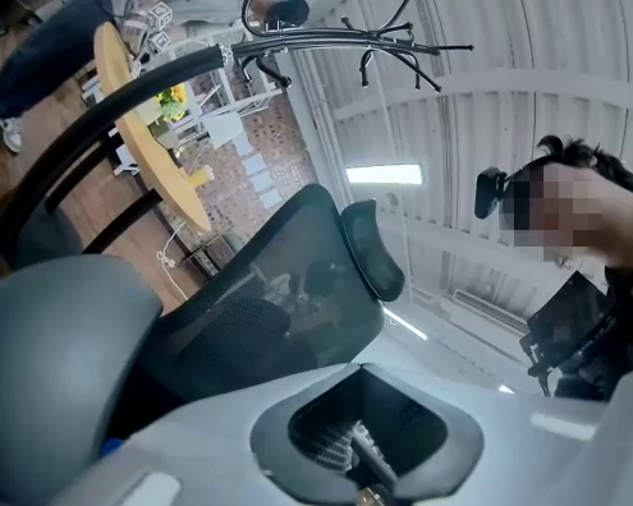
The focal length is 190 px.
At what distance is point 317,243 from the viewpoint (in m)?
0.441

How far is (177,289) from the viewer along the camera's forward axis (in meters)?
1.633

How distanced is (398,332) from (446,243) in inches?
96.11

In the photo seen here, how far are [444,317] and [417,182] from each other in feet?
6.848

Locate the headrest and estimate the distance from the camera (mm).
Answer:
(374, 254), 533 mm

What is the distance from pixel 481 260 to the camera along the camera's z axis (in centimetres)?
151.7

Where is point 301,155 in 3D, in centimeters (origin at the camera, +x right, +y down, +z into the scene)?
(-24.4, -136.9, 259.3)

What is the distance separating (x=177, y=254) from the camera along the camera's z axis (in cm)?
205.8

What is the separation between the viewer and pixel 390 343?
11.667ft

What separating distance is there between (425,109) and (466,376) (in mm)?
3897

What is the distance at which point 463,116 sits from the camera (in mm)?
1151

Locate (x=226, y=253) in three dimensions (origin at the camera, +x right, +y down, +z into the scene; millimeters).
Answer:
(-1129, 1, 2396)

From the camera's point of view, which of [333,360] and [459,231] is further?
[459,231]

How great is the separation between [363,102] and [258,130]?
4.358ft

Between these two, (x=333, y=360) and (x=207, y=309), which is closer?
(x=207, y=309)

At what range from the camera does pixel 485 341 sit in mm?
1778

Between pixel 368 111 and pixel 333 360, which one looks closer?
pixel 333 360

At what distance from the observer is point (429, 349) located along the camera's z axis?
117.93 inches

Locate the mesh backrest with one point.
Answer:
(266, 298)
